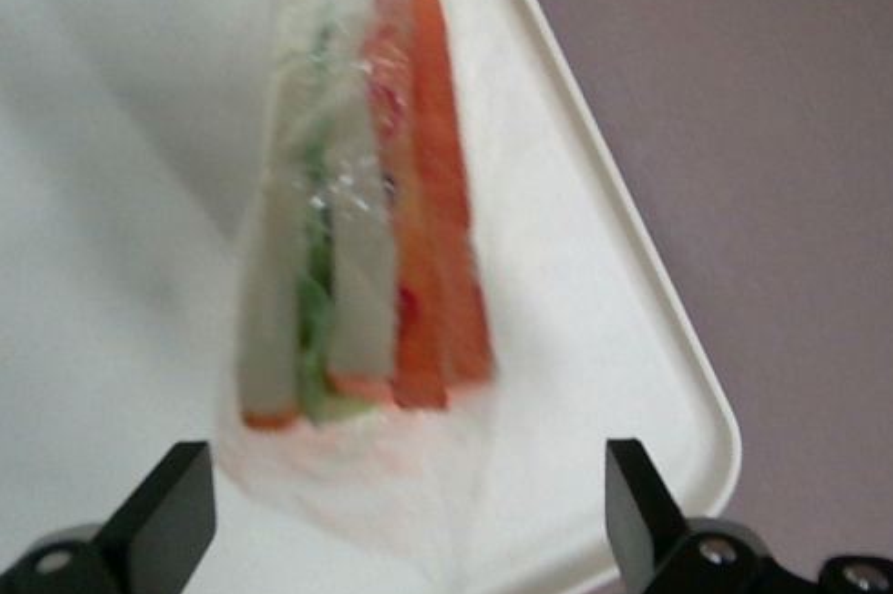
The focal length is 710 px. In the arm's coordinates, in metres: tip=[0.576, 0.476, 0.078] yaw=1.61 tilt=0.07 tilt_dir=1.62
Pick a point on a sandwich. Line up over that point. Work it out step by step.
Sandwich: at (358, 263)
Spot straight below the gripper: (416, 333)
Offset right in the image ~ -0.010 m
Offset up in the image ~ 0.042 m
Image right, in the arm's axes = (cos(yaw), sin(yaw)) = (cos(1.61), sin(1.61)) = (-0.039, 0.999)
Image up, in the arm's axes = (-sin(yaw), cos(yaw)) = (-0.999, -0.039)
Move = offset right * image right + offset up * image up = -0.010 * (-0.039, 0.999) + 0.042 * (-0.999, -0.039) = (-0.042, -0.012) m
Target = tip + move = (0.576, 0.476) + (-0.042, -0.012) = (0.534, 0.464) m
Length of the move = sqrt((-0.042)**2 + (-0.012)**2) = 0.044 m
Lined up already (within 0.02 m)? 0.044 >= 0.02, so no
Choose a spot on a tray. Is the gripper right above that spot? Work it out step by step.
Tray: at (70, 44)
Spot straight below the gripper: (416, 333)
Offset right in the image ~ -0.105 m
Offset up in the image ~ 0.098 m
Image right, in the arm's axes = (cos(yaw), sin(yaw)) = (cos(1.61), sin(1.61)) = (-0.039, 0.999)
Image up, in the arm's axes = (-sin(yaw), cos(yaw)) = (-0.999, -0.039)
Move = offset right * image right + offset up * image up = -0.105 * (-0.039, 0.999) + 0.098 * (-0.999, -0.039) = (-0.094, -0.109) m
Target = tip + move = (0.576, 0.476) + (-0.094, -0.109) = (0.482, 0.367) m
Length of the move = sqrt((-0.094)**2 + (-0.109)**2) = 0.144 m
Lined up (within 0.02 m)? 0.144 >= 0.02, so no
